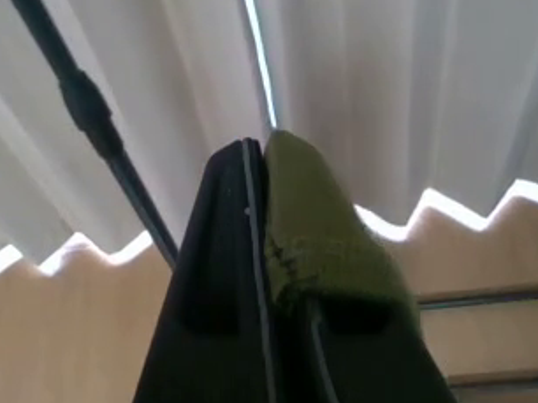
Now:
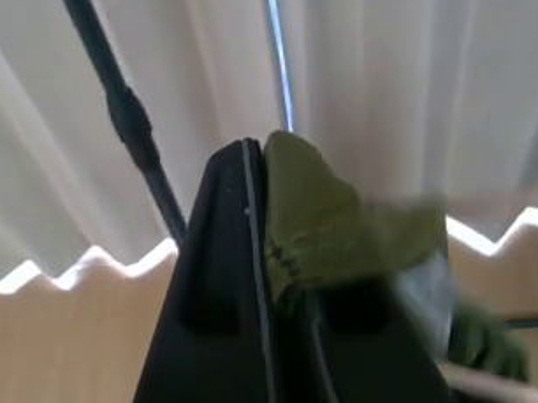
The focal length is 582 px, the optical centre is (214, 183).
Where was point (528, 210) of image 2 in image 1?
[518, 183]
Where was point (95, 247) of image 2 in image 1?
[78, 233]
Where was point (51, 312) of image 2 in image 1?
[36, 297]
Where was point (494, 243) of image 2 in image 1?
[485, 218]
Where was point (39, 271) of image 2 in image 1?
[21, 256]
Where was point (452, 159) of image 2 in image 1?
[439, 132]
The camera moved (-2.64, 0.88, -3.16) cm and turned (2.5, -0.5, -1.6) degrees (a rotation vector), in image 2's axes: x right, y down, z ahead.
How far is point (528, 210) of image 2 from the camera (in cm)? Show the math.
Same point in image 1: (518, 183)
Lens distortion: small
Corrected for the turn = (518, 183) rotated by (-2.5, 0.5, 1.6) degrees = (524, 217)
Disparity in y = 217 − 210 = 7 px, too small to triangulate
Depth ≈ 115.4 cm
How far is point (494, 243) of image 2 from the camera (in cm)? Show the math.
Same point in image 1: (485, 218)
Lens distortion: small
Corrected for the turn = (485, 218) rotated by (-2.5, 0.5, 1.6) degrees = (491, 251)
Disparity in y = 251 − 243 = 8 px, too small to triangulate
Depth ≈ 120.4 cm
